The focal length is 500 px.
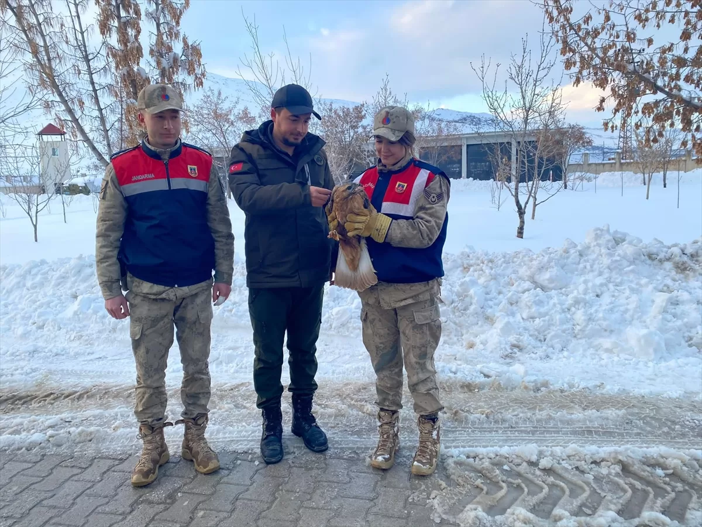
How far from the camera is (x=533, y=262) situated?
6336 millimetres

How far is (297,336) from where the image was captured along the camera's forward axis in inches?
137

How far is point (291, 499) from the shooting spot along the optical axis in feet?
9.48

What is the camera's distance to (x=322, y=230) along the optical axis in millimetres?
3297

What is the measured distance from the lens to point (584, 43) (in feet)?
23.5

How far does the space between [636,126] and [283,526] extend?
695cm

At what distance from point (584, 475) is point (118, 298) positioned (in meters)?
3.00

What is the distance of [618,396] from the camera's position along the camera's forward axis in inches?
161

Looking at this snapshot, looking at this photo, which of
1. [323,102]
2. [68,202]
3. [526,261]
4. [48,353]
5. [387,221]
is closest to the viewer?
[387,221]

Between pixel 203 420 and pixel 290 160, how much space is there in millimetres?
1782

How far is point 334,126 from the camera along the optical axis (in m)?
17.3

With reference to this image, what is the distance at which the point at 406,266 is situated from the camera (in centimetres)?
303

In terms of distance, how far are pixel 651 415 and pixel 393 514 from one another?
7.41ft

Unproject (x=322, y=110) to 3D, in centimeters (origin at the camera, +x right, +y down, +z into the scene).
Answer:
(-111, -594, 1967)

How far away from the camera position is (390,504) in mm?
2814

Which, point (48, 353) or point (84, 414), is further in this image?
point (48, 353)

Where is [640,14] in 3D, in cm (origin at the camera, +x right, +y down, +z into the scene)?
(387, -332, 675)

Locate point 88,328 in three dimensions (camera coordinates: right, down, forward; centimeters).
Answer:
(-315, 78, 604)

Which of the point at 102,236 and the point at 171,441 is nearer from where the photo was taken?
the point at 102,236

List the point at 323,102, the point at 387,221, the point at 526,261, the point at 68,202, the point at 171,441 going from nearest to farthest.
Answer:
the point at 387,221 → the point at 171,441 → the point at 526,261 → the point at 323,102 → the point at 68,202

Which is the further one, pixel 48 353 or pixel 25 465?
pixel 48 353

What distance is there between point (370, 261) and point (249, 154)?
1024mm

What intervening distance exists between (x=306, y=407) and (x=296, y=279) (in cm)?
99
